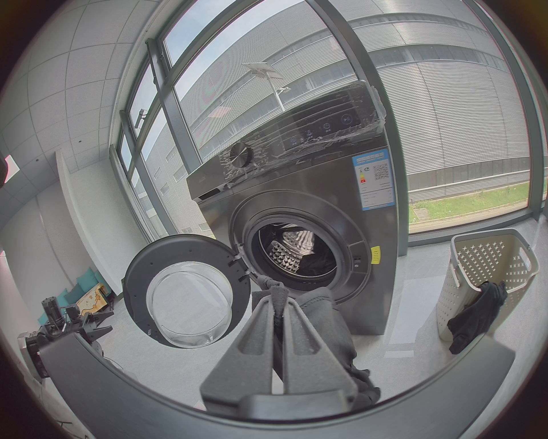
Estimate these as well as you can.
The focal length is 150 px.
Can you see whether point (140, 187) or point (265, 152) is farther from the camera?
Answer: Point (140, 187).
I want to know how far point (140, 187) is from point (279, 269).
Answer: 3388 millimeters.
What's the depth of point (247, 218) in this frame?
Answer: 444 millimeters.
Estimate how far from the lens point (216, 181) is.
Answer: 407 millimeters.
